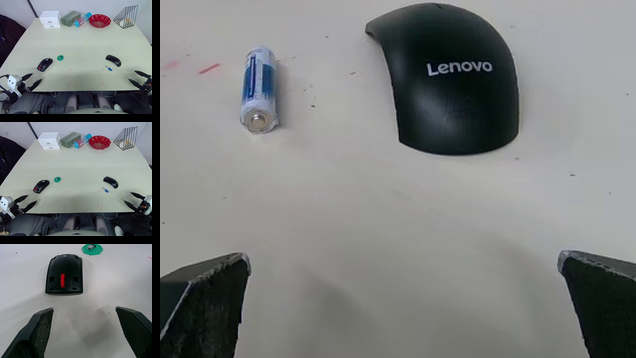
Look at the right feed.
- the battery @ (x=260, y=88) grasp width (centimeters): 1.3
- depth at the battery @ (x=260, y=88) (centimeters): 18.2
